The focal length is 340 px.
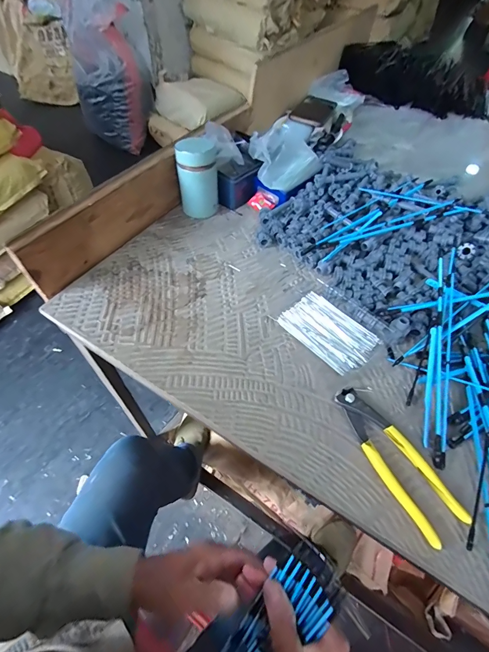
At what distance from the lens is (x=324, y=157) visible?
0.606 m

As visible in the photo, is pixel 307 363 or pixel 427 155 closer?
pixel 307 363

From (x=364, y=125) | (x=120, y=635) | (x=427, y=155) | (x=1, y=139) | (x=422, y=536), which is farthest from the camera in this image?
(x=1, y=139)

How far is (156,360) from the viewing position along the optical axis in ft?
1.420

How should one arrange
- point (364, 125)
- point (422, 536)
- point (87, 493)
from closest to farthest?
point (422, 536), point (87, 493), point (364, 125)

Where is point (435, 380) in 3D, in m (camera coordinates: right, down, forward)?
(0.226, 0.065, 0.402)

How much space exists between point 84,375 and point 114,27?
176.0 cm

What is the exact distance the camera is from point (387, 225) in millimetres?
536

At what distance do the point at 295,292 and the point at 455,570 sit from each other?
1.164 ft

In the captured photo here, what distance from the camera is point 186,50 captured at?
6.716 feet

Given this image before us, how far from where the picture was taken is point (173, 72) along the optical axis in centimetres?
206.6

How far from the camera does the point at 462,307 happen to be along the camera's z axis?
452mm

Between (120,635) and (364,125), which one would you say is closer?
(120,635)

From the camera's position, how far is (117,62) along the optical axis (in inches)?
70.62

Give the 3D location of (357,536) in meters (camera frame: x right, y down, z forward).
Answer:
(0.268, 0.501, 0.807)

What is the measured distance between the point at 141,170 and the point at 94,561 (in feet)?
1.650

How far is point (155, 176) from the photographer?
54.7cm

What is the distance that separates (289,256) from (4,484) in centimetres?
107.7

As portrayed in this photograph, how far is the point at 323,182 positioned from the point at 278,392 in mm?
391

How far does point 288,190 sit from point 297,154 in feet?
0.235

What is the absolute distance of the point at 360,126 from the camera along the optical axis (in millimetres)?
853

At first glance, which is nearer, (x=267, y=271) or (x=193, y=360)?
(x=193, y=360)

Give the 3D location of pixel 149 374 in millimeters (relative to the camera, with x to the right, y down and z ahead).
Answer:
(-118, 60, 422)
